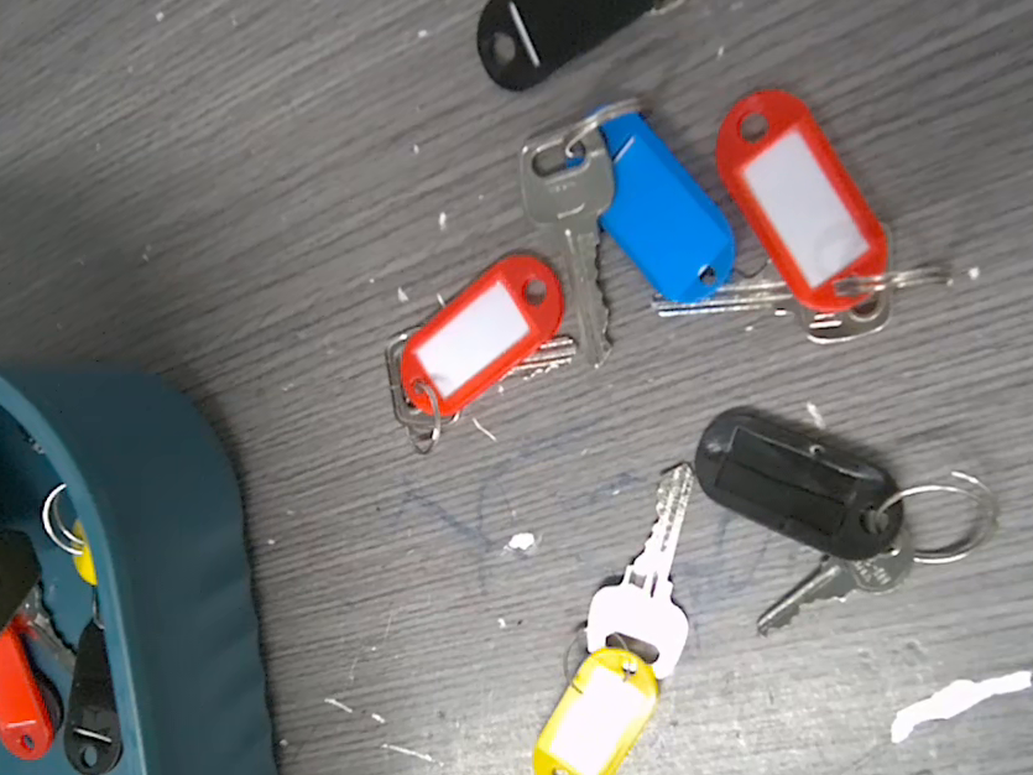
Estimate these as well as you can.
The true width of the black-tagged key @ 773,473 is 2 cm.
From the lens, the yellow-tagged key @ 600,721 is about 22 cm away.
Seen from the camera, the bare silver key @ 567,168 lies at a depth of 20 cm.
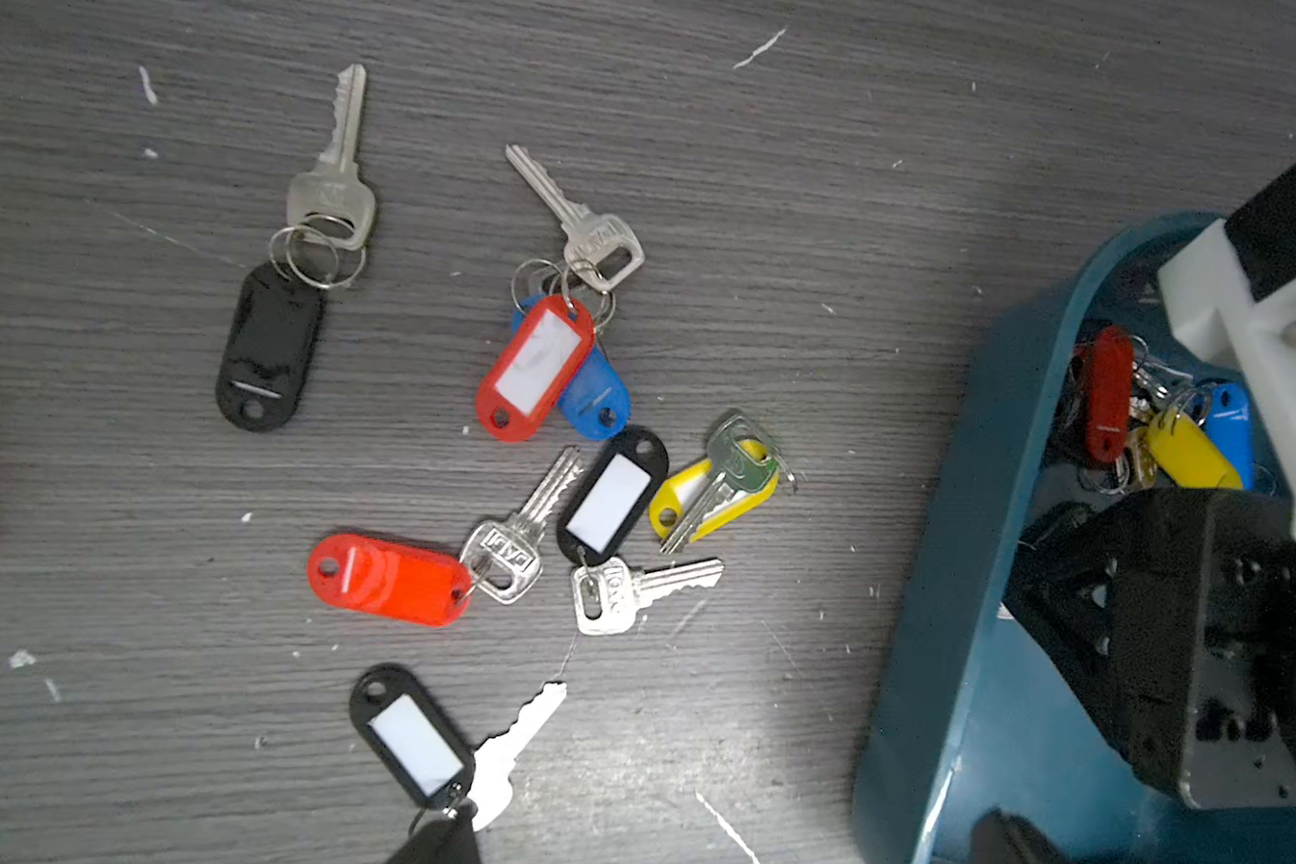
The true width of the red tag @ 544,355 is 2 cm.
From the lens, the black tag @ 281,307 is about 19 cm away.
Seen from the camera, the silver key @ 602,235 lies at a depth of 21 cm.
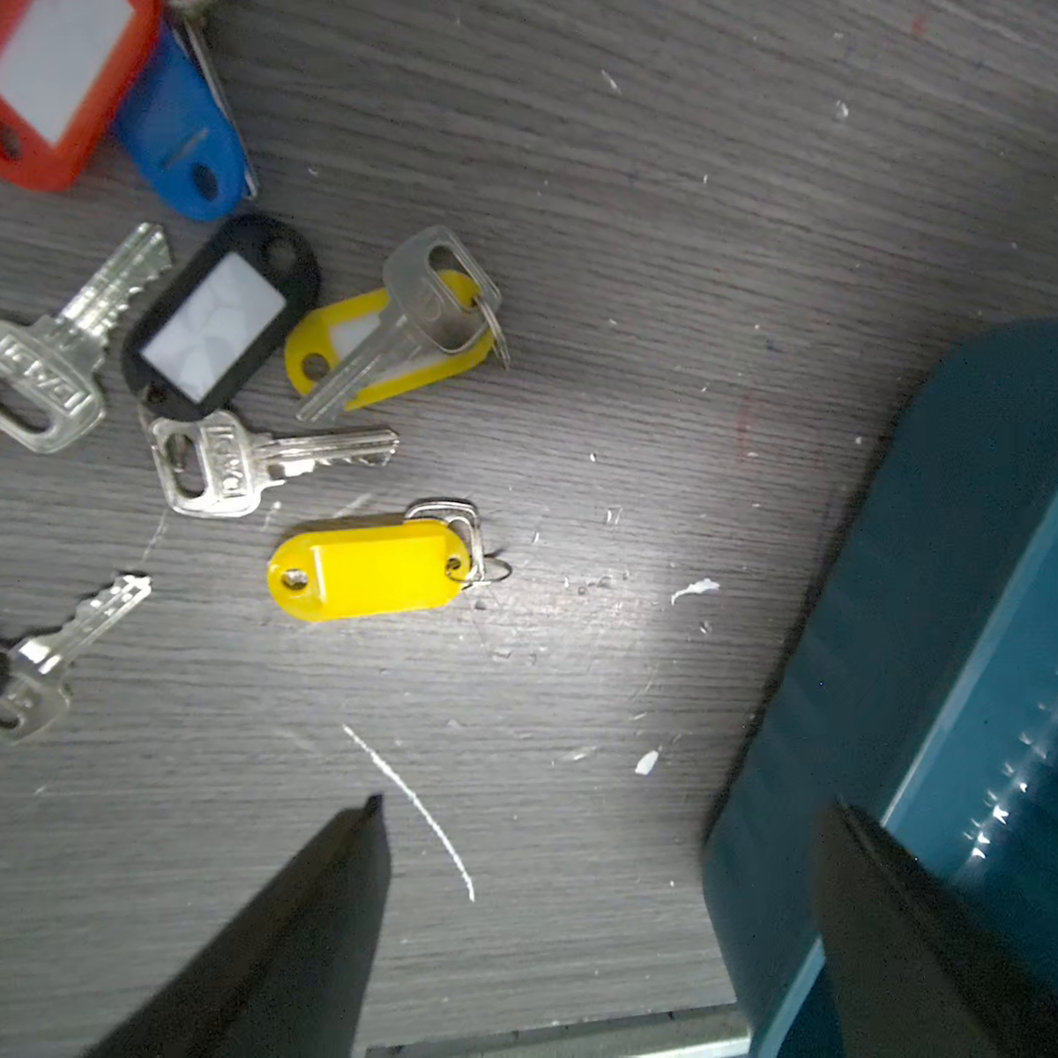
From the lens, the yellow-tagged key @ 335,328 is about 14 cm away.
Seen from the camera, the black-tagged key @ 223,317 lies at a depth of 13 cm.
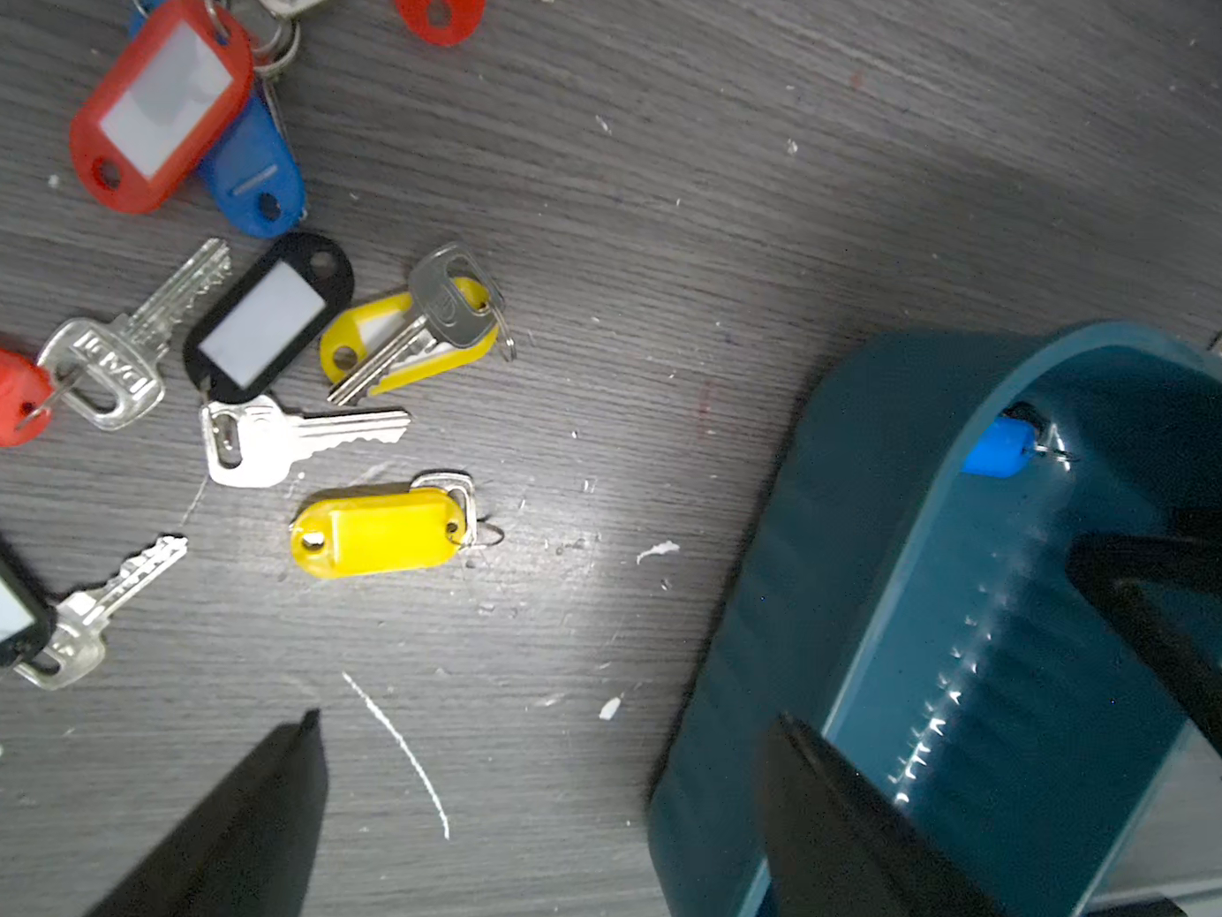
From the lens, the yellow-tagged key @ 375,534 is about 17 cm away.
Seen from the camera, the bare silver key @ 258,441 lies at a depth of 16 cm.
